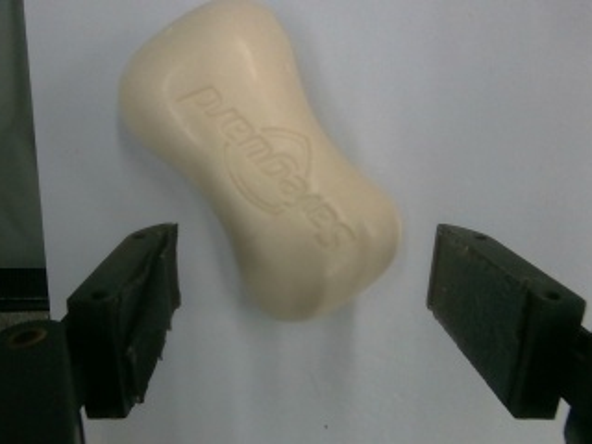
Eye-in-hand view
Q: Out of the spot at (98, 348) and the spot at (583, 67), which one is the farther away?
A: The spot at (583, 67).
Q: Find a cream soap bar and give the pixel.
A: (259, 161)
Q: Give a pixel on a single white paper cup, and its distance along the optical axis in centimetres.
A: I don't see a single white paper cup.
